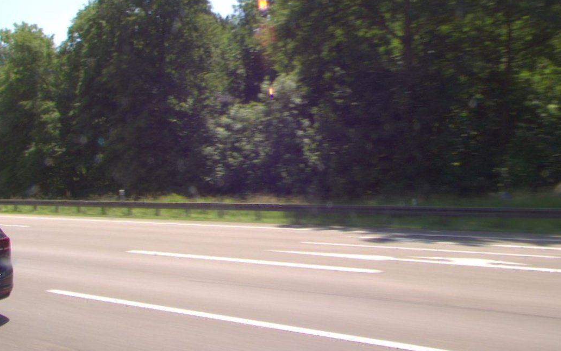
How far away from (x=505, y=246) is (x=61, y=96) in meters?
45.4

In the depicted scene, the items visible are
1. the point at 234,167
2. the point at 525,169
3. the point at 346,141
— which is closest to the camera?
the point at 525,169

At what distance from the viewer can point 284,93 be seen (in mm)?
35328

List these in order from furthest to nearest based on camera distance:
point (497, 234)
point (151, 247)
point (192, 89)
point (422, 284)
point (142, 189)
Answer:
point (192, 89) → point (142, 189) → point (497, 234) → point (151, 247) → point (422, 284)

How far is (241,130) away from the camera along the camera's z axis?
123 feet

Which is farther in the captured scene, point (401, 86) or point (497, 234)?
point (401, 86)

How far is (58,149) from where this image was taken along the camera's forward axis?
44.9 m

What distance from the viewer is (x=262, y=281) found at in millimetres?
8248

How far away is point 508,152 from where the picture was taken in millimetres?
29002

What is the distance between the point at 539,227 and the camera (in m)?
17.4

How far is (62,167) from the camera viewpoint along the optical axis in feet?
158

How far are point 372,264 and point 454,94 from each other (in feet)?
64.7

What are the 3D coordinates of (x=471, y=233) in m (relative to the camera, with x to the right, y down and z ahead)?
(6.06, 1.78, 16.82)

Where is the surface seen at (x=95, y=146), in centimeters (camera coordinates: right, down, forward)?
(-1603, -241, 4578)

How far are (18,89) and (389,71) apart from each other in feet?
114

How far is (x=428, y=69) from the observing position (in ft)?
101

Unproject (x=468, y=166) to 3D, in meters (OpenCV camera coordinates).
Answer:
(10.94, -0.49, 31.05)

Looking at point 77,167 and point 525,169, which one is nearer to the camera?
point 525,169

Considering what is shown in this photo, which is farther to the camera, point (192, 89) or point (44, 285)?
point (192, 89)

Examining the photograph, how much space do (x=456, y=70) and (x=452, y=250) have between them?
23.6 metres

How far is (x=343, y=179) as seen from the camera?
31675 millimetres

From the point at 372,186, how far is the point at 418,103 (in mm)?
7209

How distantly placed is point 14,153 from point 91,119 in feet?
25.2
